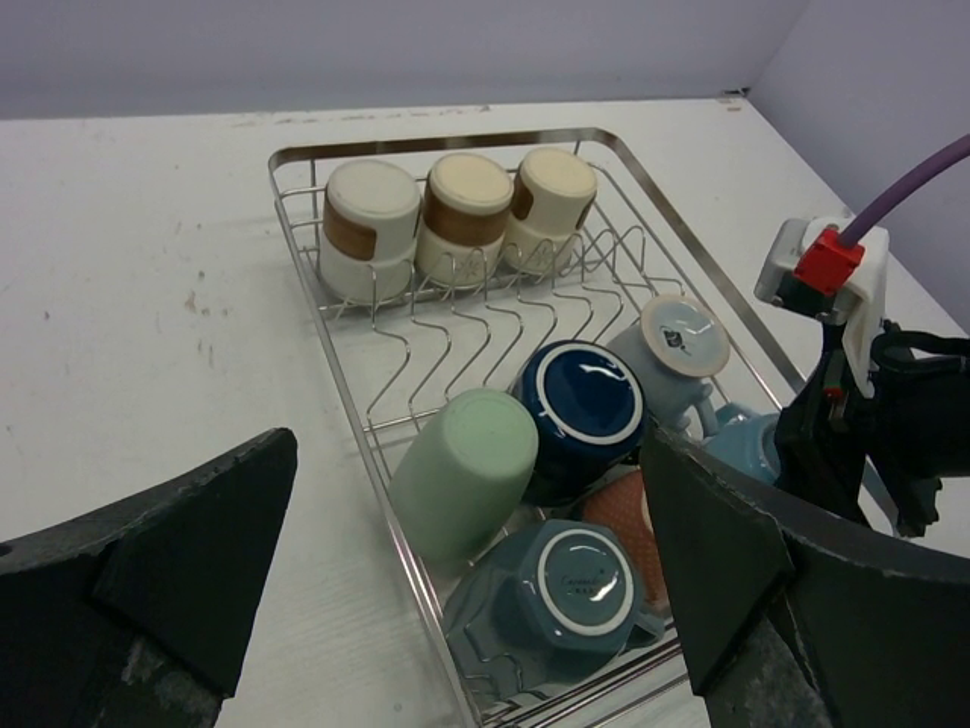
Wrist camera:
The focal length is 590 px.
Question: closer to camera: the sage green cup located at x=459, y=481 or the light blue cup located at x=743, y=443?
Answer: Should be the sage green cup.

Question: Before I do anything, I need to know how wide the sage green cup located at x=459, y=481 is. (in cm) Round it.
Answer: Close to 7 centimetres.

